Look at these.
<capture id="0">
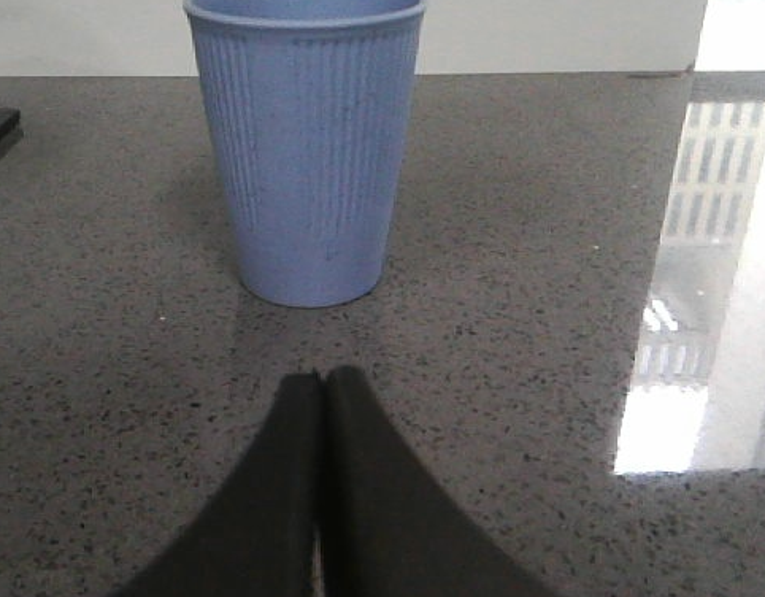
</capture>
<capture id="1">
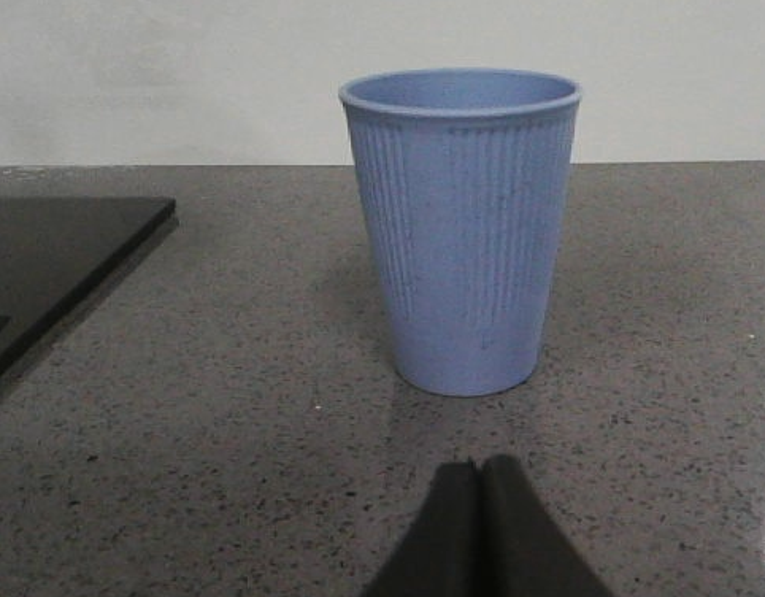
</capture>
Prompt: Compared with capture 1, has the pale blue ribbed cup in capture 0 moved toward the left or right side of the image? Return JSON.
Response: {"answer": "left"}

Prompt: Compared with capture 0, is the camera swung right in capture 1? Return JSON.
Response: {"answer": "no"}

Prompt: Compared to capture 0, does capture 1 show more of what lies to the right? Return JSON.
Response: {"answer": "no"}

